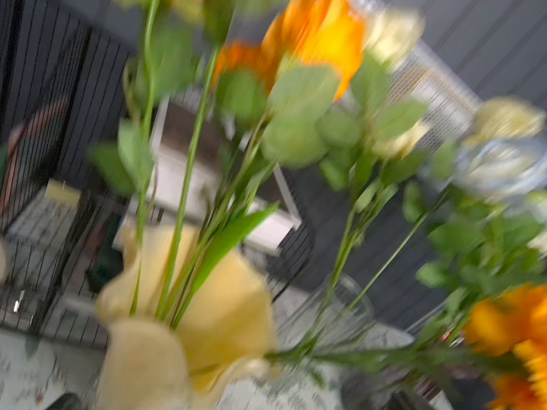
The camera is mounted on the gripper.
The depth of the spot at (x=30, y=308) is 334 mm.
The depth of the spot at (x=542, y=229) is 379 mm.
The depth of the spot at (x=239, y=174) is 252 mm.
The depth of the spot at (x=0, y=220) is 352 mm.
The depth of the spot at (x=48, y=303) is 345 mm.
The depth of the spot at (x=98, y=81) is 481 mm.
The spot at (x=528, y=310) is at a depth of 188 mm.
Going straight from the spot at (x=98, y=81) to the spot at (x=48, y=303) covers 322 mm.
